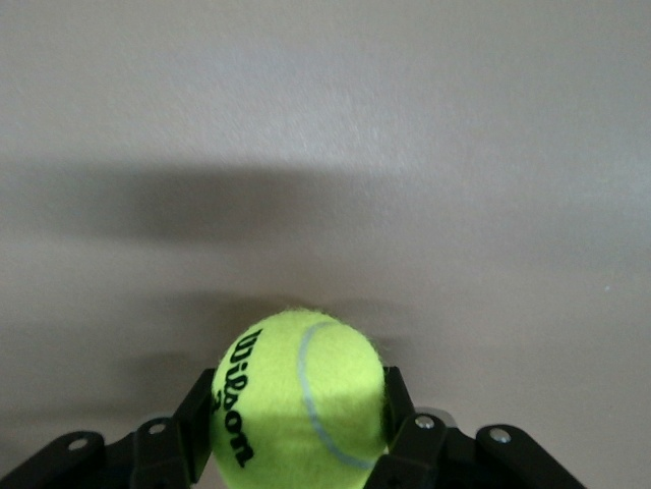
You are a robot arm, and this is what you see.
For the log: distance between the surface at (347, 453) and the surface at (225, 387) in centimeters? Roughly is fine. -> approx 4 centimetres
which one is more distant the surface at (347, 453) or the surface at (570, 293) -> The surface at (570, 293) is the farther one.
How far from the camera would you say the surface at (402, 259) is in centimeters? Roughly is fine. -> Maybe 17 centimetres.
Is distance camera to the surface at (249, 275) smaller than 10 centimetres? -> No.
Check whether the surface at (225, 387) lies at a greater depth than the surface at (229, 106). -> No.
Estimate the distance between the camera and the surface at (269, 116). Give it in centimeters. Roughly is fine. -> 15 centimetres, roughly.
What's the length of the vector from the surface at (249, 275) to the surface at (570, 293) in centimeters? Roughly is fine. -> My estimate is 14 centimetres.
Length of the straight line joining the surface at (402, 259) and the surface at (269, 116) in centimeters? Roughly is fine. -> I get 8 centimetres.
